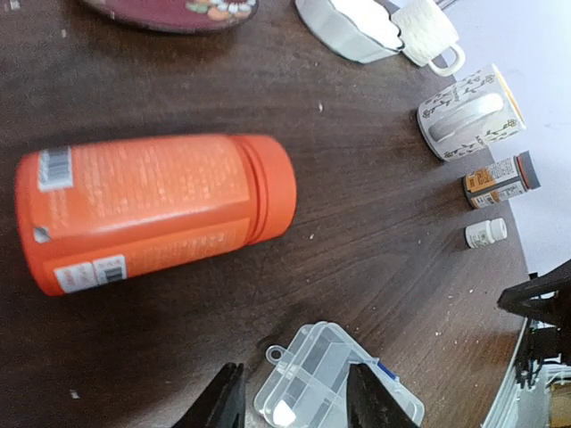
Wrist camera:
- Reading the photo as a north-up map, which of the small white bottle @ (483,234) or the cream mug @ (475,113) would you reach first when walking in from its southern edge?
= the small white bottle
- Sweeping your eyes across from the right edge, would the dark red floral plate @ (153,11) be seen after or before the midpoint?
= after
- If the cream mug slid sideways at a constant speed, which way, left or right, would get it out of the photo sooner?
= right
